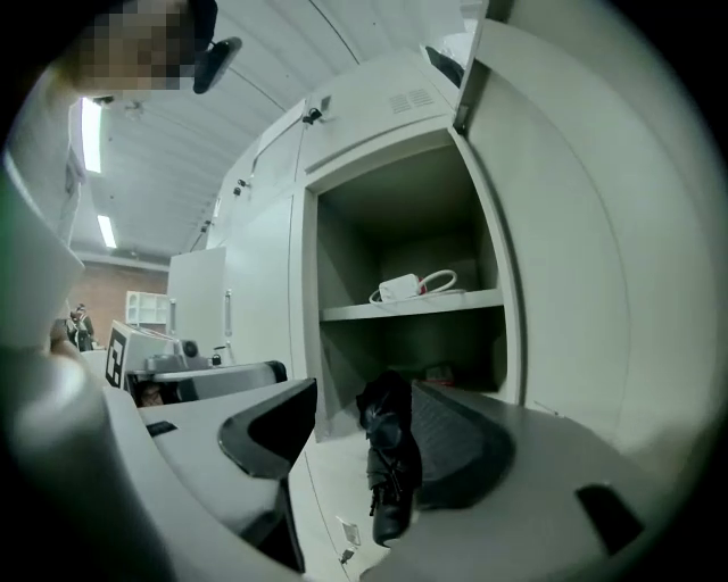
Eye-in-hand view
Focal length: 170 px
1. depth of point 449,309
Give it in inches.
I'd say 8.0 inches.
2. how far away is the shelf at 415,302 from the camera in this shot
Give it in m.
That's 0.223 meters.
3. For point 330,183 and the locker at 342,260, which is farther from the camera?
It would be the locker at 342,260.
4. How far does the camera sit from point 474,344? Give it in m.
Maybe 0.469 meters.
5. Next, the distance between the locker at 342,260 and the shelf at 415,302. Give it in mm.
Around 232 millimeters.
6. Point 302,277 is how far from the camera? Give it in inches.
Looks like 9.6 inches.
